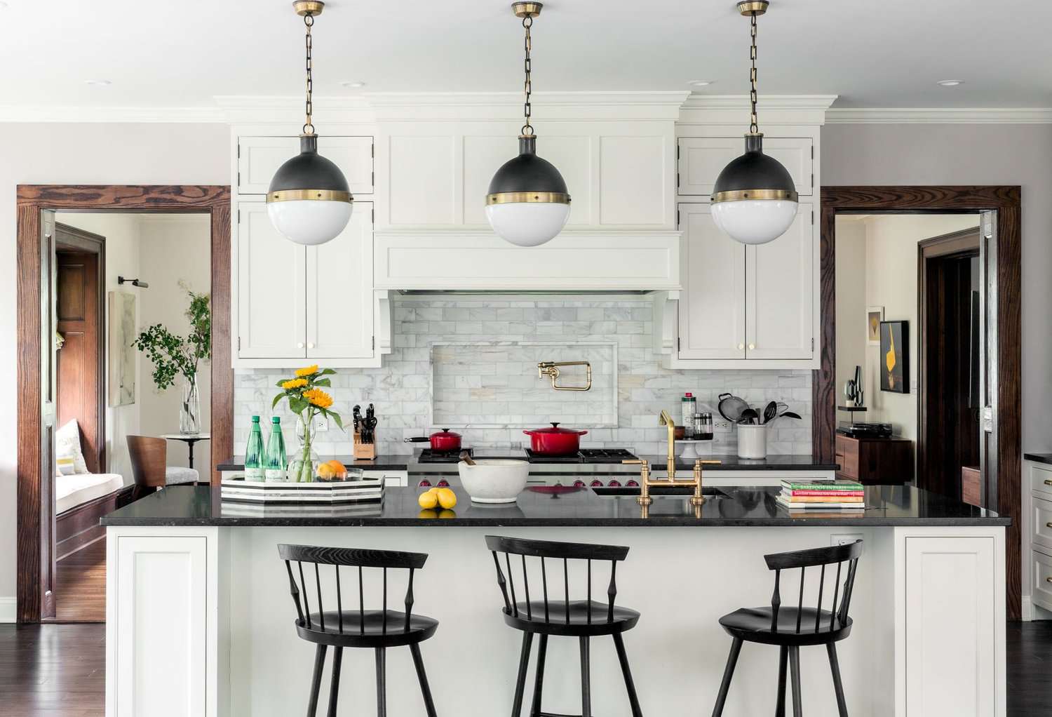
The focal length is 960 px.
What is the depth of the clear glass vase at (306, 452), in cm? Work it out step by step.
Endpoints: (314, 418), (304, 482)
True size: about 22.4 cm
Apparent size = sqrt((314 - 304)^2 + (482 - 418)^2) = 65 px
Distance = focal length * true size / apparent size = 960 * 22.4 / 65 = 330.8 cm
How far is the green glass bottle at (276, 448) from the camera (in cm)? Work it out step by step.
Endpoints: (278, 416), (276, 481)
True size: about 23.0 cm
Apparent size = sqrt((278 - 276)^2 + (481 - 416)^2) = 65 px
Distance = focal length * true size / apparent size = 960 * 23.0 / 65 = 339.7 cm
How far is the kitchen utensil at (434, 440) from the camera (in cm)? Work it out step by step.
Endpoints: (405, 441), (458, 433)
True size: about 28.6 cm
Apparent size = sqrt((458 - 405)^2 + (441 - 433)^2) = 54 px
Distance = focal length * true size / apparent size = 960 * 28.6 / 54 = 508.4 cm
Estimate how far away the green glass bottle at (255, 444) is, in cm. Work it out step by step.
Endpoints: (254, 415), (254, 480)
True size: about 22.9 cm
Apparent size = 480 - 415 = 65 px
Distance = focal length * true size / apparent size = 960 * 22.9 / 65 = 338.2 cm
